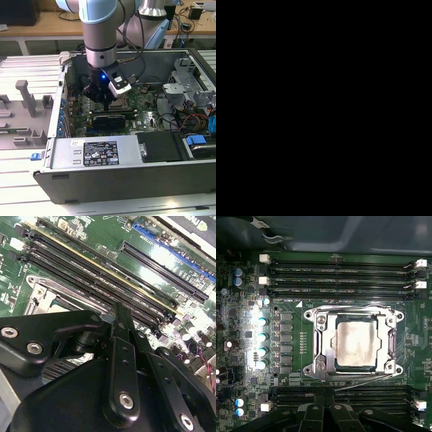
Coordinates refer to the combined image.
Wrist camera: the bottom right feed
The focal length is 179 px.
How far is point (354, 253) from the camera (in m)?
0.184
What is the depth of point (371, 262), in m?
0.183
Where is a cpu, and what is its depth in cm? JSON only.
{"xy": [356, 343], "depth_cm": 17.6}
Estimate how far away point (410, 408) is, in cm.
17.8
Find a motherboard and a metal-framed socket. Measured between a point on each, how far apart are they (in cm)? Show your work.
Motherboard: at (227, 288), depth ≈ 17.7 cm
Metal-framed socket: at (319, 346), depth ≈ 17.7 cm
Difference across the image ≈ 10.8 cm
Depth difference = 17.7 - 17.7 = 0.0 cm
Total distance = √(difference across the image² + depth difference²) = √(10.8² + 0.0²) = 10.8 cm
